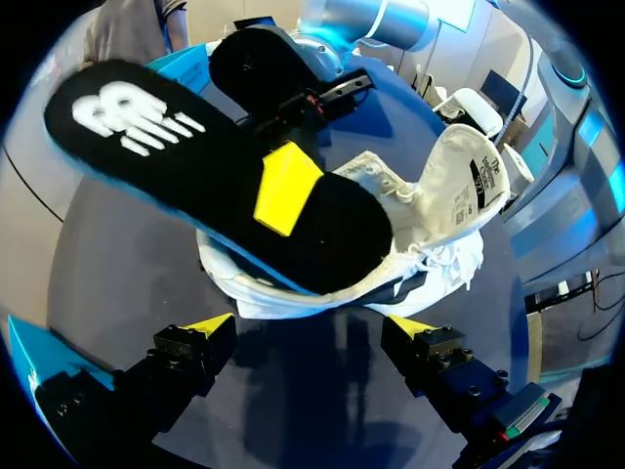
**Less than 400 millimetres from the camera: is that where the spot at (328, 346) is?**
yes

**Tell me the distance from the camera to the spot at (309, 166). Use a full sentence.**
The spot at (309, 166) sits 98 millimetres from the camera.

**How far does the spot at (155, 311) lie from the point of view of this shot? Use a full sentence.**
The camera is separated from the spot at (155, 311) by 179 millimetres.

